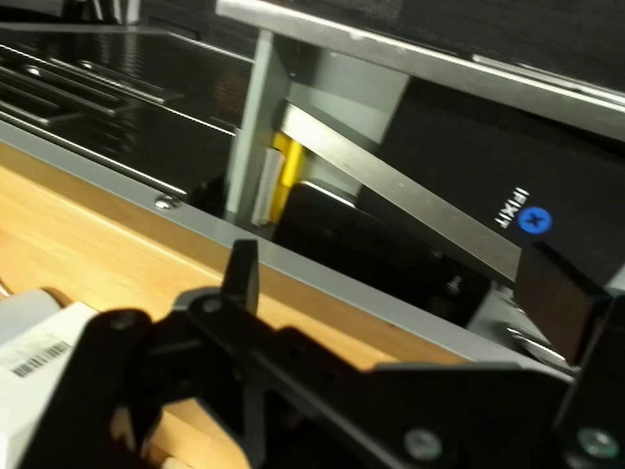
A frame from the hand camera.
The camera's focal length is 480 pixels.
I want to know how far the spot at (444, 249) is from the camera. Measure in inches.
around 15.6 inches
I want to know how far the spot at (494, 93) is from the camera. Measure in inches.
around 11.7 inches
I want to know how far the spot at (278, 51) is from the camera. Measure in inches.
around 14.8 inches
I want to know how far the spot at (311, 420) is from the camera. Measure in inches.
around 3.2 inches
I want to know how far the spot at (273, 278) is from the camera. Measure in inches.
around 14.3 inches
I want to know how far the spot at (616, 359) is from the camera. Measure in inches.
around 3.5 inches
